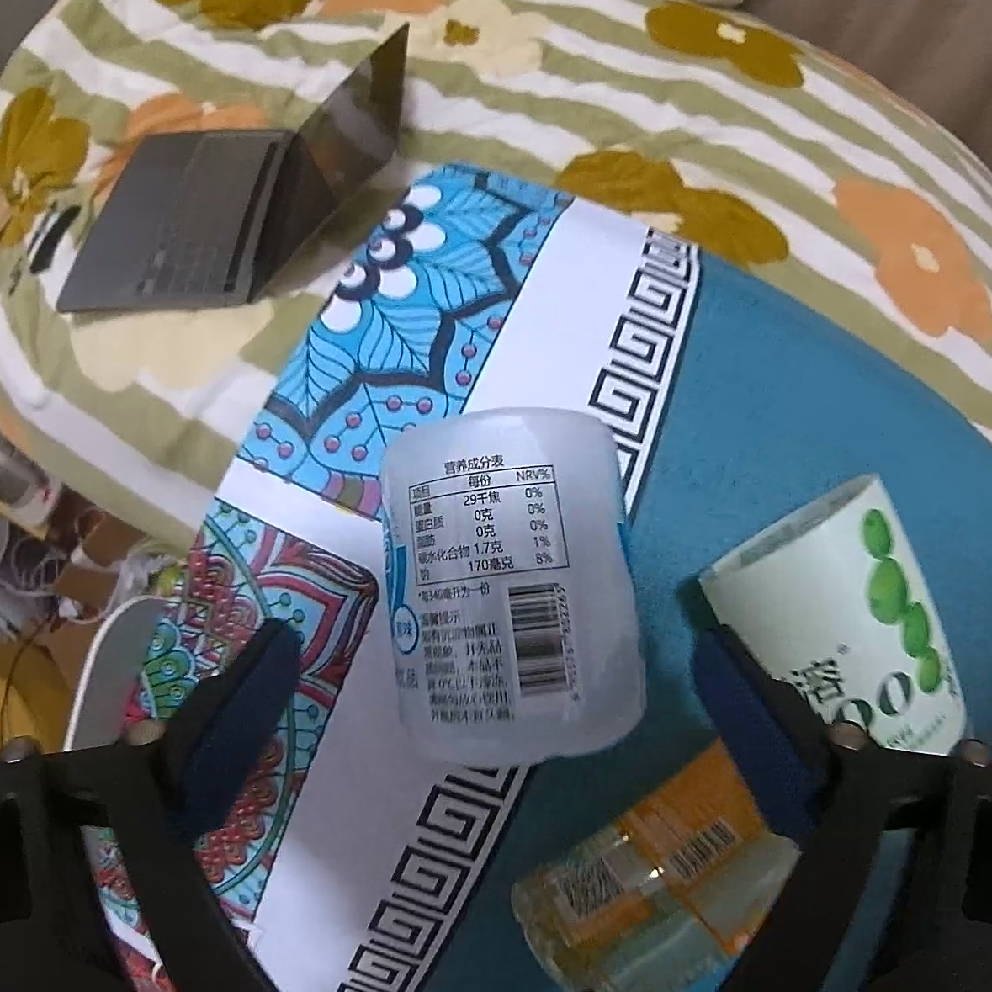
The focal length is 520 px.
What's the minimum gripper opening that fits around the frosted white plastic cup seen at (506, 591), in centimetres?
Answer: About 5.4 centimetres across.
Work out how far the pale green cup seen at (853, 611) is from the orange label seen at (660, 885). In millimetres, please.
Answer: Close to 80 millimetres.
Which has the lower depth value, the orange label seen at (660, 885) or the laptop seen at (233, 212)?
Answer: The closer one is the orange label.
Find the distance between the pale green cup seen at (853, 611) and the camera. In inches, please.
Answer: Approximately 3.9 inches.
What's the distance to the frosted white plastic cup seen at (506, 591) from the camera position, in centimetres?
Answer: I'd say 10.0 centimetres.
